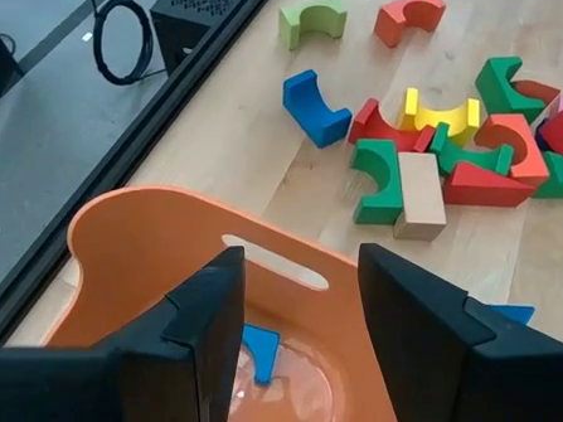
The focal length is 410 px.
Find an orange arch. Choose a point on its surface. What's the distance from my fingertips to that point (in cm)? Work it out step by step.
Where the fingertips would meet: pixel (301, 270), depth: about 11.0 cm
Orange arch: pixel (412, 17), depth: about 41.7 cm
Forward = object depth - fingertip depth = 41.7 - 11.0 = 30.7 cm
Right of the fingertips: about 14.2 cm
Down from the fingertips: about -20.6 cm
Distance = sqrt(forward^2 + right^2 + down^2) = sqrt(30.7^2 + 14.2^2 + (-20.6)^2) = 39.6 cm
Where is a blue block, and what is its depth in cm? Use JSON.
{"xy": [261, 347], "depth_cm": 25.3}
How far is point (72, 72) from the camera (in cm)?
147.3
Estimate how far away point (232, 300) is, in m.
0.085
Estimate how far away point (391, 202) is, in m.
0.297
